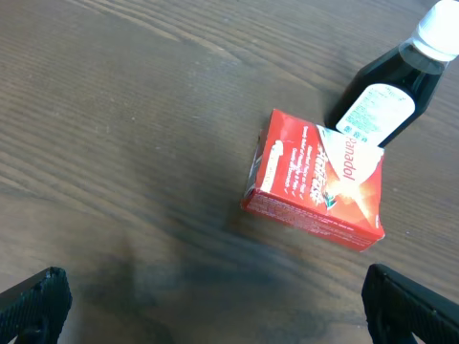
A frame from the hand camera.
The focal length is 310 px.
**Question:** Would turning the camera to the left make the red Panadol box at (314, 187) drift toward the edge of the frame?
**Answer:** yes

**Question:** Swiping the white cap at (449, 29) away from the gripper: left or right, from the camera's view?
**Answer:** right

